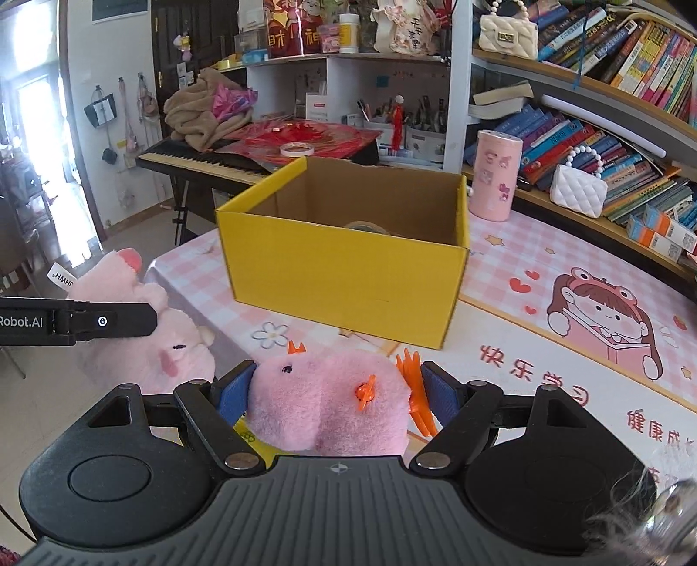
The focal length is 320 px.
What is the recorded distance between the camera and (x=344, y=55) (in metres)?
0.73

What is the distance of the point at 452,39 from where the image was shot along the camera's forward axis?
49.2 centimetres

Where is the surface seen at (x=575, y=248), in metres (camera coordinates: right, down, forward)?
(0.449, -0.077, 0.490)

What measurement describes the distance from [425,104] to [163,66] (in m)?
2.06

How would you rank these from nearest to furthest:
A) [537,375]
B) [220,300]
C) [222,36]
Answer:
1. [537,375]
2. [220,300]
3. [222,36]

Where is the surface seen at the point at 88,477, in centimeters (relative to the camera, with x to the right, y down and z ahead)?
(-4.7, 3.6, 4.0)

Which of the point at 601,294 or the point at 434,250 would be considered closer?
the point at 434,250

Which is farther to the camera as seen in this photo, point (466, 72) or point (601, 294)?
point (466, 72)

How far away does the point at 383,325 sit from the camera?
0.32 meters

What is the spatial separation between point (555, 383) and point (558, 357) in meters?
0.04

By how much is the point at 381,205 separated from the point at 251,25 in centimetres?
136.3

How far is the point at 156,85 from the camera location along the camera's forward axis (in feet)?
6.06

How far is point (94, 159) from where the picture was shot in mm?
1769

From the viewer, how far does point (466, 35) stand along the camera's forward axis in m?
0.47

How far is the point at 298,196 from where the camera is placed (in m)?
0.47

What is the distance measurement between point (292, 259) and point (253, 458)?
0.835ft

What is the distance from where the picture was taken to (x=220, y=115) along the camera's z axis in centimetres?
99.7

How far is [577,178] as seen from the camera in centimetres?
49.8

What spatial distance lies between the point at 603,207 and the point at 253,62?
1.19 meters

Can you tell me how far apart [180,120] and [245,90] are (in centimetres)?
26.7

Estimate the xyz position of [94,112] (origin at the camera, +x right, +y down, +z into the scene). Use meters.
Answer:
(-1.733, -1.262, 1.575)

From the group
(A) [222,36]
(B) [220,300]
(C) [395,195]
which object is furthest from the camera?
(A) [222,36]

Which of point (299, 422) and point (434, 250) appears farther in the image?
point (434, 250)
